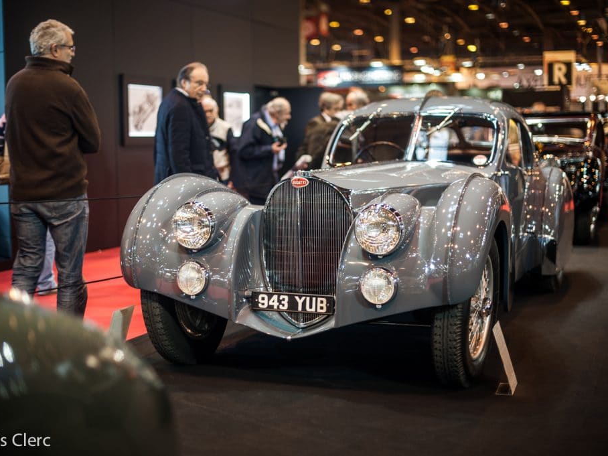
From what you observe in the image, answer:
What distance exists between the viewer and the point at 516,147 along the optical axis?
6.30 meters

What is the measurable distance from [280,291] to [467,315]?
109 cm

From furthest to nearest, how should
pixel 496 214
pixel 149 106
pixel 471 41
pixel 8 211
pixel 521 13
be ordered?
pixel 471 41
pixel 521 13
pixel 149 106
pixel 8 211
pixel 496 214

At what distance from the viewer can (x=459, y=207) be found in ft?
14.0

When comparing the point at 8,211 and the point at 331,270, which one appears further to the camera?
the point at 8,211

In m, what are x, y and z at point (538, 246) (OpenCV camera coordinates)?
(1.87, 0.14, 6.39)

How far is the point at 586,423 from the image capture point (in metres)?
3.75

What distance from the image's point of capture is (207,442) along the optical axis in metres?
3.54

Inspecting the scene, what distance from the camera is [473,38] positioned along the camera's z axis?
44712 mm

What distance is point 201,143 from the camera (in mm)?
6730

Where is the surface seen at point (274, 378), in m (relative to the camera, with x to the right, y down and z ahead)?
(-0.17, 0.85, 4.51)

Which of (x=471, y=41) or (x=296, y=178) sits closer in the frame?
(x=296, y=178)

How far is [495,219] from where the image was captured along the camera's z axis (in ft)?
14.5

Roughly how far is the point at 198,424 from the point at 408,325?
1425mm

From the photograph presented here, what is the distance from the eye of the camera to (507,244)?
4.99 meters

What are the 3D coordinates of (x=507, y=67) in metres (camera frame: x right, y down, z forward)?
(11.62, -9.19, 45.62)

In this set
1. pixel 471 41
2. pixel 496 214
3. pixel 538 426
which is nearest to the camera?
pixel 538 426

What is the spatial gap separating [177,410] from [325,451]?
0.91 metres

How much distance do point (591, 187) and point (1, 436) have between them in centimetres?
905

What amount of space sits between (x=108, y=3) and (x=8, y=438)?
29.6 ft

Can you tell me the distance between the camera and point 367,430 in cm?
368

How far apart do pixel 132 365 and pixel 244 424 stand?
2193 mm

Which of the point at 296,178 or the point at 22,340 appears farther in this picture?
the point at 296,178
